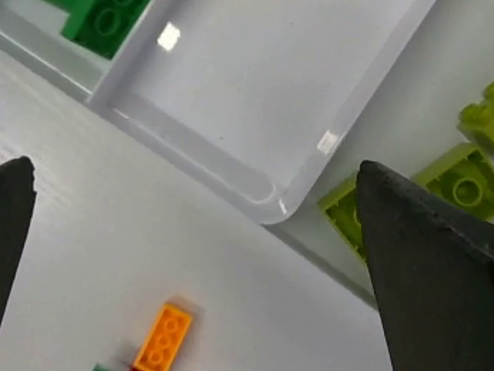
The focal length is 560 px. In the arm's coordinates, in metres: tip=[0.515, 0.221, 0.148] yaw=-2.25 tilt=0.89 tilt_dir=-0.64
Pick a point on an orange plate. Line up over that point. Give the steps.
Orange plate: at (163, 338)
Going straight down, the gripper lands at: (217, 144)
Error right in the picture ≈ -0.025 m
Error up in the picture ≈ -0.095 m
Picture right, in the arm's axes = (cos(yaw), sin(yaw)) = (cos(-2.25), sin(-2.25)) = (-0.628, -0.778)
Picture up, in the arm's axes = (-sin(yaw), cos(yaw)) = (0.778, -0.628)
Move = error right × picture right + error up × picture up = -0.025 × (-0.628, -0.778) + (-0.095) × (0.778, -0.628) = (-0.058, 0.079) m
New position = tip + move = (0.515, 0.221) + (-0.058, 0.079) = (0.457, 0.300) m
Distance to move = √((-0.058)² + 0.079²) = 0.098 m
Lined up before the move (within 0.02 m)? 0.098 ≥ 0.02, so no
